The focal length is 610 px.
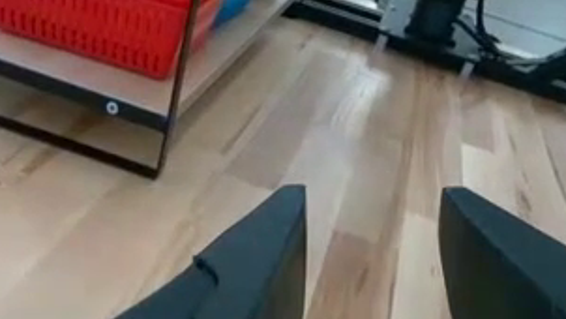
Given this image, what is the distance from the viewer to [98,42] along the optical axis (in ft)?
1.33

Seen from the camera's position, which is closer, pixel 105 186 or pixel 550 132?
pixel 105 186

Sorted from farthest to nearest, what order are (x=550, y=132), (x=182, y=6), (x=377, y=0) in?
(x=377, y=0), (x=550, y=132), (x=182, y=6)

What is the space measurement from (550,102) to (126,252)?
1.888 ft

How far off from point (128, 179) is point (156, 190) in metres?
0.02

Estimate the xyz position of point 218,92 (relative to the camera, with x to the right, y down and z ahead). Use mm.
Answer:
(-55, -58, 529)

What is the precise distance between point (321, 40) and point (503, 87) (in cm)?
23.1

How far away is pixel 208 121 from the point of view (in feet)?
1.58

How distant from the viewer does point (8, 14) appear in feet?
1.34

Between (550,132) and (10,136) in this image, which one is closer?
(10,136)

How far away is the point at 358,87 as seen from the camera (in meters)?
0.61

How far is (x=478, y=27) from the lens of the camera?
738mm

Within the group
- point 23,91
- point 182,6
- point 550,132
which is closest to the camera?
point 182,6

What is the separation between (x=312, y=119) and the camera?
529 millimetres

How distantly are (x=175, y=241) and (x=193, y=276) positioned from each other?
291mm

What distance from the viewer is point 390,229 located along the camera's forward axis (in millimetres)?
415

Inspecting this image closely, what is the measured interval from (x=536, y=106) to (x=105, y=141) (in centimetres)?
50.6

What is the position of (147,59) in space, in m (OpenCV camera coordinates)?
(-0.089, -0.067, 0.406)

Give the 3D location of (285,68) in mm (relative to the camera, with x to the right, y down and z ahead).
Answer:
(4, -92, 610)

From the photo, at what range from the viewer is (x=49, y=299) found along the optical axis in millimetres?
302

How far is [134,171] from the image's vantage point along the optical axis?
402mm

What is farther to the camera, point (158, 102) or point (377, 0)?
point (377, 0)

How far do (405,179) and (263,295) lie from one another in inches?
16.59
